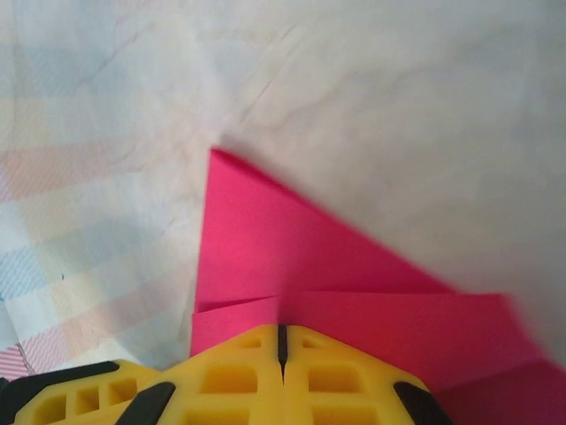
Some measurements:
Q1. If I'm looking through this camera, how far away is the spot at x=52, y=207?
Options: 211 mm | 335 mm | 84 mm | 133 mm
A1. 211 mm

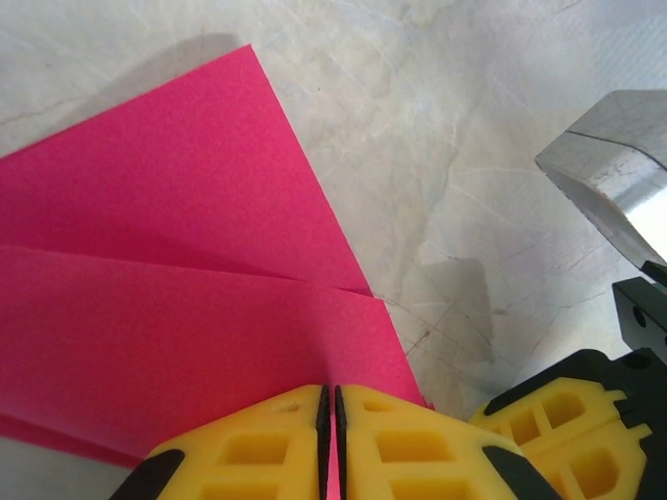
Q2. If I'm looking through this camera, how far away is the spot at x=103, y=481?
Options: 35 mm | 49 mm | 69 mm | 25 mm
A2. 69 mm

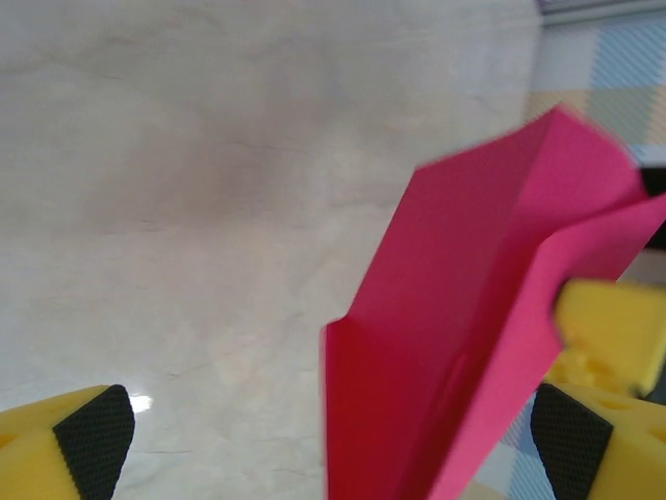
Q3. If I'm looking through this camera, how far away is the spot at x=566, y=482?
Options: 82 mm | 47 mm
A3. 82 mm

